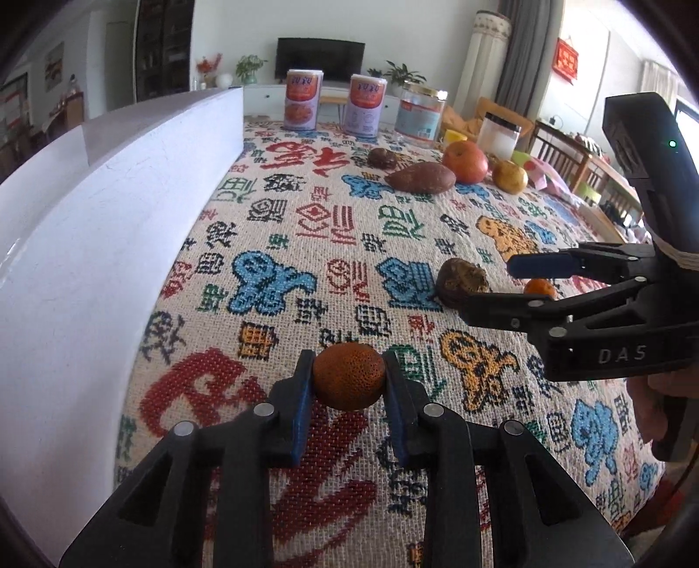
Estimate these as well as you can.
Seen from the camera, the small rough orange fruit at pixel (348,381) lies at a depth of 0.100 m.
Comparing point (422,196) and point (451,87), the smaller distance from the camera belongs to point (422,196).
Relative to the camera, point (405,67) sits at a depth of 2.028 m.
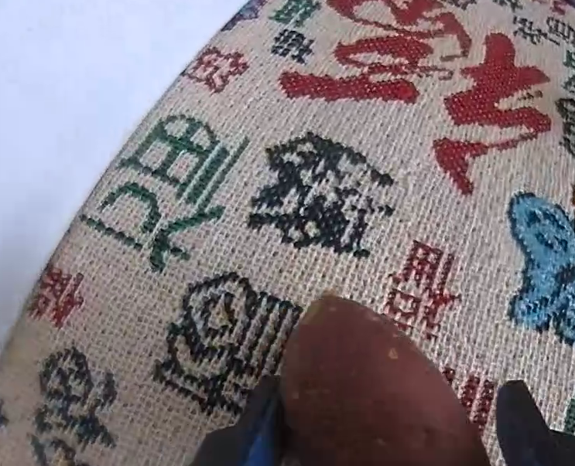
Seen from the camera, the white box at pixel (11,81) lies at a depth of 0.098 m.
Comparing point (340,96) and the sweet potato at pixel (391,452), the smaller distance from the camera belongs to the sweet potato at pixel (391,452).
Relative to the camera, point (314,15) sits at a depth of 0.211 m.
